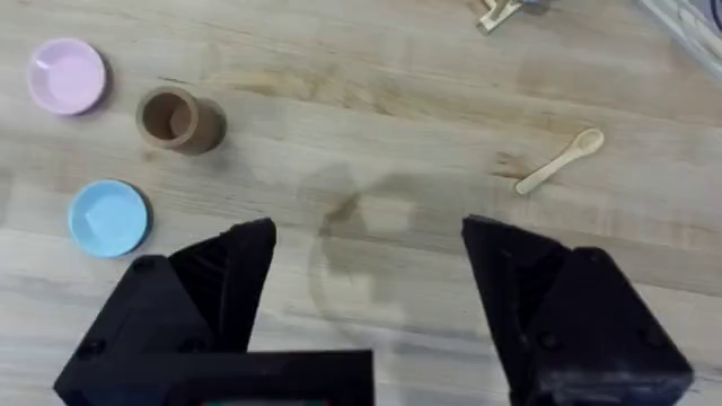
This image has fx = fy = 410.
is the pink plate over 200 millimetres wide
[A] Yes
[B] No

B

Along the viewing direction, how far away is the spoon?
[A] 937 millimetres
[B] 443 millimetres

B

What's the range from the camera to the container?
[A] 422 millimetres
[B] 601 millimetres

A

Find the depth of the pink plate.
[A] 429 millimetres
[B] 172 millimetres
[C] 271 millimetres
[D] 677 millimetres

A

